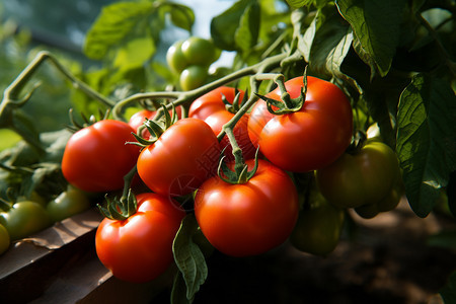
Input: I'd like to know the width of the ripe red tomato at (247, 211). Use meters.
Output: approximately 0.068 m
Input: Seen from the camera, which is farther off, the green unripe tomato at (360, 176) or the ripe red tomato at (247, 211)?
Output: the green unripe tomato
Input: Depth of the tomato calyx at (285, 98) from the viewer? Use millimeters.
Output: approximately 336 mm
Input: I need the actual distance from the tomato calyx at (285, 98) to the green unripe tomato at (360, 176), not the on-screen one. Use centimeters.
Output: approximately 9.1 cm
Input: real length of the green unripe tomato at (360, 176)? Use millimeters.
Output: approximately 64 mm
